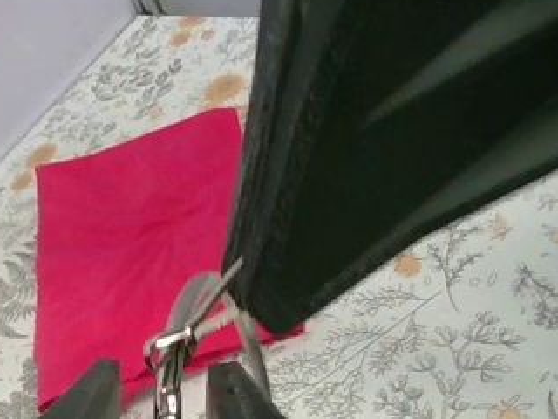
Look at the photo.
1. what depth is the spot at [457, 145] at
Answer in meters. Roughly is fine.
around 0.12m
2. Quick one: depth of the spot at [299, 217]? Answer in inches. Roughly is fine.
around 4in
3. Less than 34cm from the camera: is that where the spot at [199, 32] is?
nope
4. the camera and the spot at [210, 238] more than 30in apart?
nope
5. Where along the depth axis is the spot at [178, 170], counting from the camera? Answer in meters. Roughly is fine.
around 0.63m
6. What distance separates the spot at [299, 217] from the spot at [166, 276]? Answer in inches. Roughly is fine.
around 17in
